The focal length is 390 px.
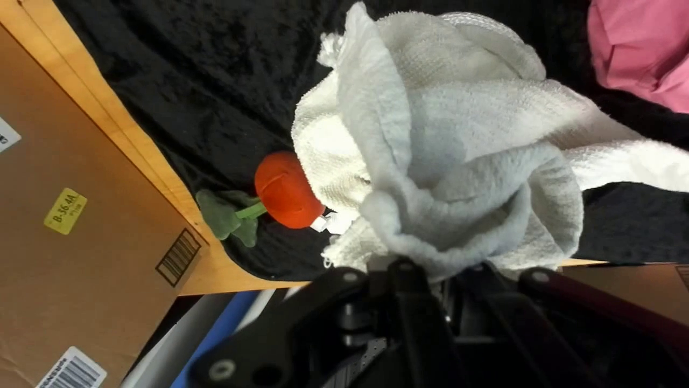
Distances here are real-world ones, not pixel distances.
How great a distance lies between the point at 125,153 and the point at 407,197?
474 mm

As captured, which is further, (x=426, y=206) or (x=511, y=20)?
(x=511, y=20)

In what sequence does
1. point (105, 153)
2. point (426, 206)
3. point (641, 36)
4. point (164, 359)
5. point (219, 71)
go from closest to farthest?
point (426, 206) → point (641, 36) → point (219, 71) → point (105, 153) → point (164, 359)

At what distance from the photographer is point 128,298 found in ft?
1.481

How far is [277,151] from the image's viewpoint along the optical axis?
0.441 m

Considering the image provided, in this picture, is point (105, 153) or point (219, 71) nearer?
point (219, 71)

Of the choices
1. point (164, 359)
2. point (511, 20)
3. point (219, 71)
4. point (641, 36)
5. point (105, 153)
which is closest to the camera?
point (641, 36)

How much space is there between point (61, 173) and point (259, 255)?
25.4 centimetres

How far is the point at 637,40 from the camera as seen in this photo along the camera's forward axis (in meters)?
0.269

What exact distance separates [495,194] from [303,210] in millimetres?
289

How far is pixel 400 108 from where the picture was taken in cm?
14.5

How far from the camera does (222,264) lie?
599 millimetres

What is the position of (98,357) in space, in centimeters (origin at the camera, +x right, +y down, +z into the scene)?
(-25.6, 16.6, 40.7)

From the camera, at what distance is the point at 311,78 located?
37.6 cm

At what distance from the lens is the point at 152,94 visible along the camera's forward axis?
428mm

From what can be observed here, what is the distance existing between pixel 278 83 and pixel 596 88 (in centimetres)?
28.1

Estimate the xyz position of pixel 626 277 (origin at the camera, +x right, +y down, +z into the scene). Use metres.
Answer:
(0.563, 0.162, 0.795)

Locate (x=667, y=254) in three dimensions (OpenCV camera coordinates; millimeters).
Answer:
(330, 59, 406)

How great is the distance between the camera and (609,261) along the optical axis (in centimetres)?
42.1

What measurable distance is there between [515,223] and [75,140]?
1.593 ft

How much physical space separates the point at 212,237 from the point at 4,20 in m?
0.330

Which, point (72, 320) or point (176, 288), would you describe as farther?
point (176, 288)

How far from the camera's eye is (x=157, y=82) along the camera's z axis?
41.7cm
